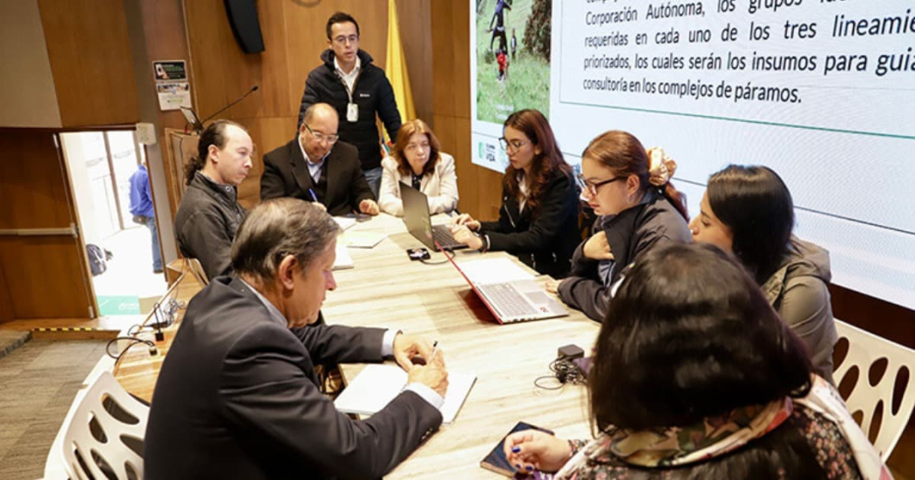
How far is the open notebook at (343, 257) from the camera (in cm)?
251.2
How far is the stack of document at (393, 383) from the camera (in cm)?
144.8
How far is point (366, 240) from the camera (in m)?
2.914
